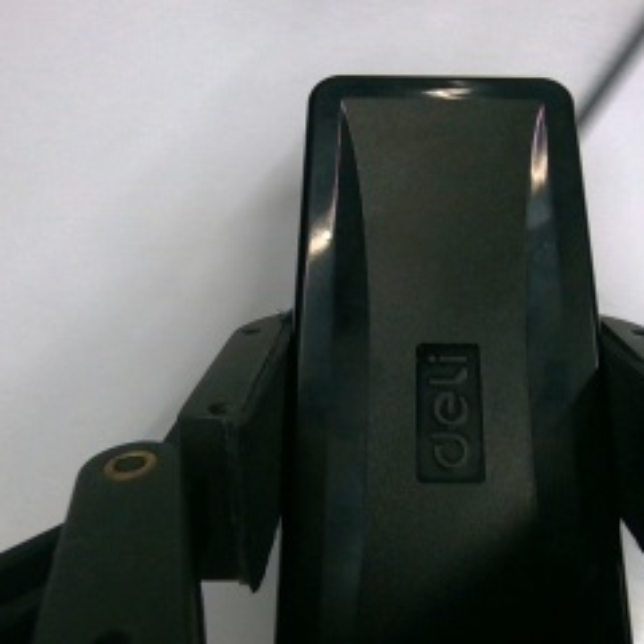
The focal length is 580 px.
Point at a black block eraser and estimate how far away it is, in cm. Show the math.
Position in the image: (444, 352)
Edge pixels: (296, 360), (597, 360)
Size in pixels = 597 - 296 = 301 px
Real size ≈ 4.2 cm
Distance from the camera = focal length × real size / size in pixels = 580 × 4.2 / 301 = 8.1 cm
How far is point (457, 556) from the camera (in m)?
0.072
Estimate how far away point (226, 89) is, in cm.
15.1
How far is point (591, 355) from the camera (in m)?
0.082
